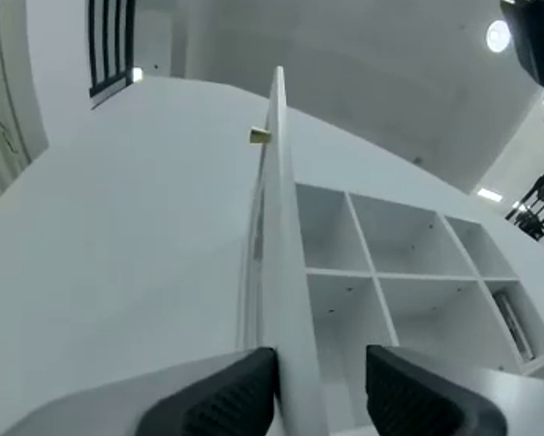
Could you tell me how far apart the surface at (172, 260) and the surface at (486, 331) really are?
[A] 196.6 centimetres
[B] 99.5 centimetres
B
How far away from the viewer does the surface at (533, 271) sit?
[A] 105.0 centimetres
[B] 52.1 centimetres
A
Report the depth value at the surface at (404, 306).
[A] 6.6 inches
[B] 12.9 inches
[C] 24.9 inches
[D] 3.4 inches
C
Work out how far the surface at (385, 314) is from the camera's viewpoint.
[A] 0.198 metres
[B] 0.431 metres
B
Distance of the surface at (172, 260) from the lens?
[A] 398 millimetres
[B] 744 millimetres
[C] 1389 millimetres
B
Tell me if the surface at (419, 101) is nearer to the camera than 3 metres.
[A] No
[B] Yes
A
